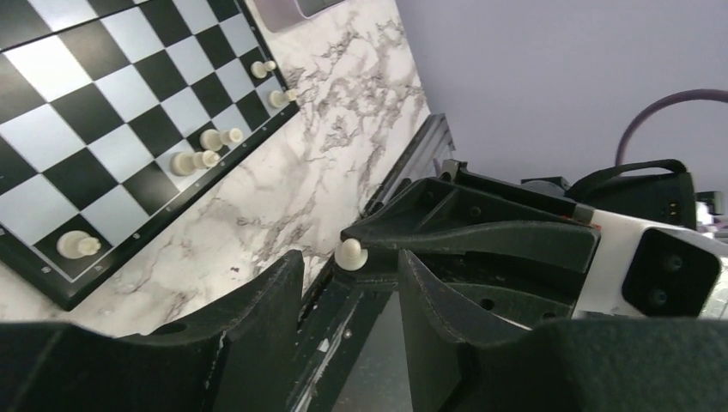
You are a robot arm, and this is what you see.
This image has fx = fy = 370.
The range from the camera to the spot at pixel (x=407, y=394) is 24 in.
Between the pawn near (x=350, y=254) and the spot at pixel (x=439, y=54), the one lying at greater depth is the spot at pixel (x=439, y=54).
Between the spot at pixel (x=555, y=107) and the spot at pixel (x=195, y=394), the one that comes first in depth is the spot at pixel (x=195, y=394).
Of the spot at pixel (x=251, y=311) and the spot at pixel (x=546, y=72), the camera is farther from the spot at pixel (x=546, y=72).
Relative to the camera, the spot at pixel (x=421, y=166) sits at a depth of 28 in.
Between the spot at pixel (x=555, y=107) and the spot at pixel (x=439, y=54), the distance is 9 in.
